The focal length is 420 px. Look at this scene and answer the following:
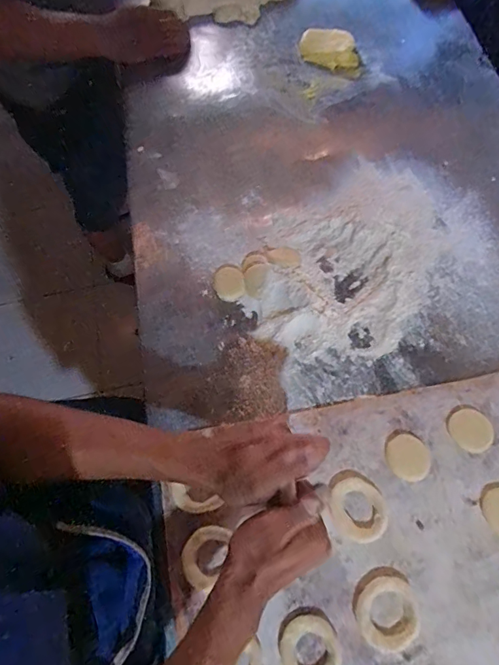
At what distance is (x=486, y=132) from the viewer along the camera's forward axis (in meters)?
0.65

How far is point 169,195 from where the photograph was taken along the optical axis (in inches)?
24.01

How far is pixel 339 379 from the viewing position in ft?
1.76

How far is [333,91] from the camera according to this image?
2.181 feet

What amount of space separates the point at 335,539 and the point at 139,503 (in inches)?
8.36

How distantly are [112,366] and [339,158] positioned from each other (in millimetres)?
457

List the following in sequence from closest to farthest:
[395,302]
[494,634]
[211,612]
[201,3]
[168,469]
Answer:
1. [211,612]
2. [168,469]
3. [494,634]
4. [395,302]
5. [201,3]

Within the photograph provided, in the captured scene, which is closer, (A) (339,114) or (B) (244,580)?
(B) (244,580)

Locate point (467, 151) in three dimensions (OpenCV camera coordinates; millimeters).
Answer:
(341, -286, 640)

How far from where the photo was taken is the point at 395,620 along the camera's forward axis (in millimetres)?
460

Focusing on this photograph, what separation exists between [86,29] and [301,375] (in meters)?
0.66

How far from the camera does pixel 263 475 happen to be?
0.37 m

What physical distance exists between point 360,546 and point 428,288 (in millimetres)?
329

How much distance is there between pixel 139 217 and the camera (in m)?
0.60

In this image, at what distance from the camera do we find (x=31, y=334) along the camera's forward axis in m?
0.49

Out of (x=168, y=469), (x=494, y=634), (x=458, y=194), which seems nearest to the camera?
(x=168, y=469)

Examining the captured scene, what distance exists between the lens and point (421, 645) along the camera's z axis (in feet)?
1.50

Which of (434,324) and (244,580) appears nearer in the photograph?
(244,580)

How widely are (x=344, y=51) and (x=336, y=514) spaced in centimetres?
71.1

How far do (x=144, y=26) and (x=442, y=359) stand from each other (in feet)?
2.42

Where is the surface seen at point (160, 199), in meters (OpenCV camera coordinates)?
(-0.136, -0.205, 0.609)

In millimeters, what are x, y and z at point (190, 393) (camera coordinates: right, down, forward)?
(-74, 73, 524)

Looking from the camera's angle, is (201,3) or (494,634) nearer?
(494,634)
